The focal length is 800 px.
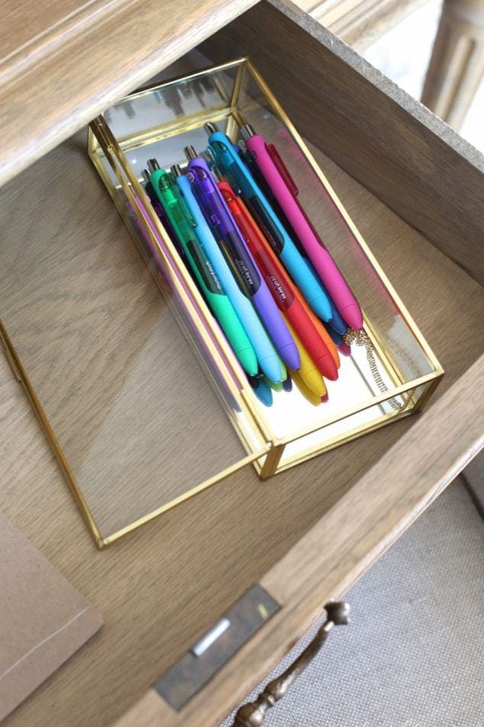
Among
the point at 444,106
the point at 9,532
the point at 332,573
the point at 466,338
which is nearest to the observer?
the point at 332,573

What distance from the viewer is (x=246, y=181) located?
0.53 m

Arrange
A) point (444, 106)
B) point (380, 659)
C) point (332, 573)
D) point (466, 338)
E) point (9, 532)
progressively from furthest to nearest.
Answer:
point (444, 106)
point (380, 659)
point (466, 338)
point (9, 532)
point (332, 573)

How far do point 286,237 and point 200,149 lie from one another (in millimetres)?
105

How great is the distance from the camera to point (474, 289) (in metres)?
0.54

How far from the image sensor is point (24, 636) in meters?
0.41

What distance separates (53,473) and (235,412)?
0.37 ft

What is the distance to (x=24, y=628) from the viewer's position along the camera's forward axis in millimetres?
414

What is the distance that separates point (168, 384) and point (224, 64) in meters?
0.24

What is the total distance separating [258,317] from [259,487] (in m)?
0.10

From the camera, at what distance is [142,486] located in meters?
0.45

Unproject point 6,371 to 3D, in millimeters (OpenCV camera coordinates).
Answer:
(-143, 5, 482)

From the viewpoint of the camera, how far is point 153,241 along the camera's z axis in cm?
49

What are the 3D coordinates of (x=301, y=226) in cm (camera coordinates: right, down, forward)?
(4, -9, 52)

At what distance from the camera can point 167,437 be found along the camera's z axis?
46 cm

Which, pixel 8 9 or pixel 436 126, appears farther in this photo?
pixel 436 126

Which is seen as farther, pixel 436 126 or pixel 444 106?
pixel 444 106

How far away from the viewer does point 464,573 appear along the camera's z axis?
0.78 m

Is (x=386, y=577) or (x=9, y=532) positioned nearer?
(x=9, y=532)

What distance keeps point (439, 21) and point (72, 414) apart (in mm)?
748

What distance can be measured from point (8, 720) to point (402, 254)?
0.37m

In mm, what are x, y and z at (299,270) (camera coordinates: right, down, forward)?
(36, -59, 504)

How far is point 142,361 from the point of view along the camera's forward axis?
484 mm
